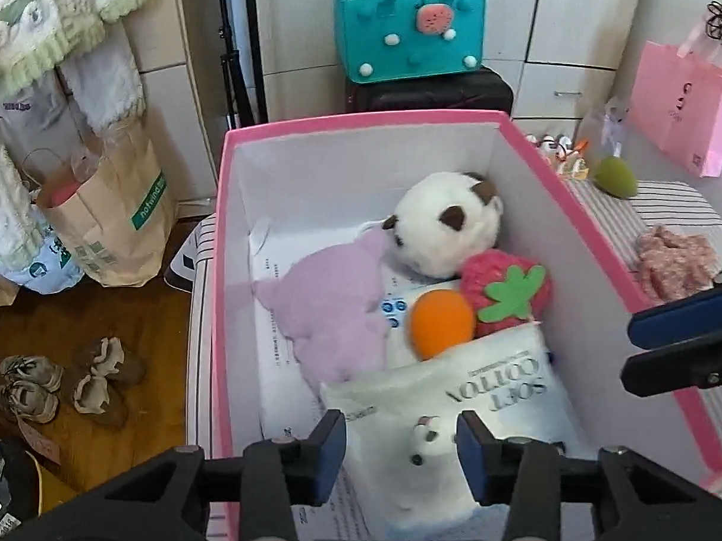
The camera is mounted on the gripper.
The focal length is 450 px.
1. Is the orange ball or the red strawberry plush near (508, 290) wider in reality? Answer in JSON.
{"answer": "red strawberry plush"}
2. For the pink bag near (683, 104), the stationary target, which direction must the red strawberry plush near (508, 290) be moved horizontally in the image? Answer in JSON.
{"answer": "right"}
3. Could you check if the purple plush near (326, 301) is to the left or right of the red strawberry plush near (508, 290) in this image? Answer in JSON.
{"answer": "left"}
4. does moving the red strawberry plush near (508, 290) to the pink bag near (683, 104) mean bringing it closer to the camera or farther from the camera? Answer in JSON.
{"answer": "farther"}
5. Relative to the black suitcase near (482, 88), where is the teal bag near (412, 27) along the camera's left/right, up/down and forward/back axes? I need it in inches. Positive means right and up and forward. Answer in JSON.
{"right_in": -6.0, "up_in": 2.6, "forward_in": -5.2}
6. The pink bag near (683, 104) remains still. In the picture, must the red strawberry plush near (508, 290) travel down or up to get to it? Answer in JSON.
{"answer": "up"}
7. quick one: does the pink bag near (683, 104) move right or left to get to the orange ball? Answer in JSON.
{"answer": "left"}
